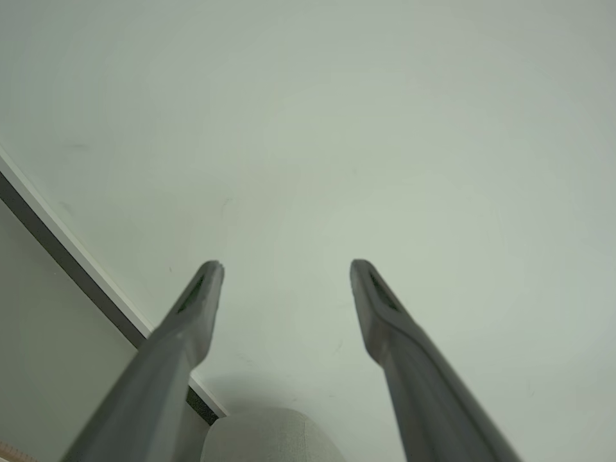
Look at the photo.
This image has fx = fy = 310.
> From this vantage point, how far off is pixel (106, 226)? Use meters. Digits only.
0.577
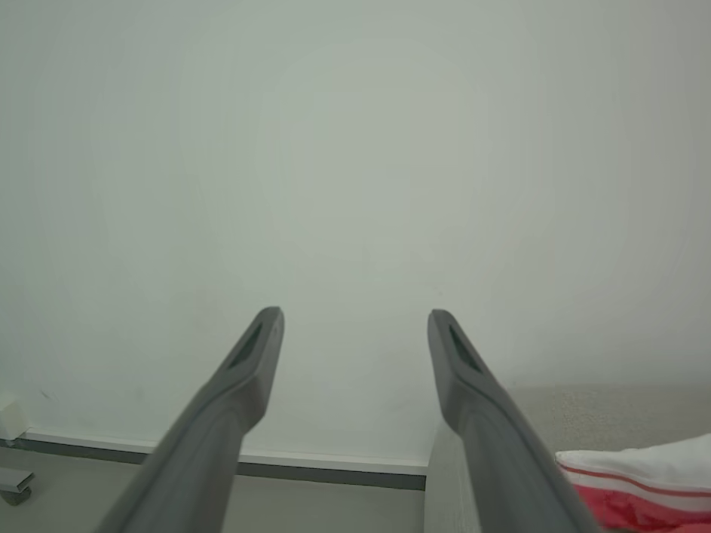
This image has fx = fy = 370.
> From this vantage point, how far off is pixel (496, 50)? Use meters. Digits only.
0.469
